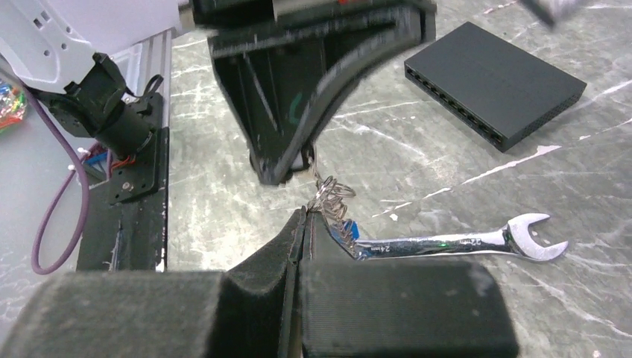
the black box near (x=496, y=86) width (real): 10.5 cm
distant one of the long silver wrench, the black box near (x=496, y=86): the black box
